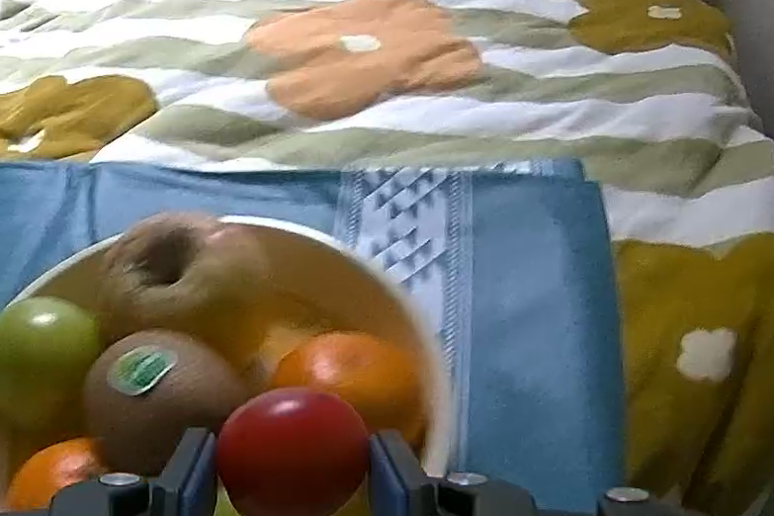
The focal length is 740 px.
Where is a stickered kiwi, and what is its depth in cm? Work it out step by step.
Location: (164, 392)
Edge pixels: (90, 442), (213, 350)
Size in pixels = √((213 - 90)² + (442 - 350)²) = 154 px
Actual size ≈ 5.2 cm
Depth = focal length × actual size / size in pixels = 740 × 5.2 / 154 = 25.0 cm
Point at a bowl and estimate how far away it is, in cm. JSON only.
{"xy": [326, 288], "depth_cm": 33.4}
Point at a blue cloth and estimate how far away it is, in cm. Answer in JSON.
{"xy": [525, 299], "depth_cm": 33.6}
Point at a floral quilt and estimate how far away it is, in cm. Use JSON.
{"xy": [278, 42], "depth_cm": 88.8}
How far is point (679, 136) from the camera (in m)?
0.670
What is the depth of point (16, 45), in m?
0.989
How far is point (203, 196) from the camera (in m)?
0.417
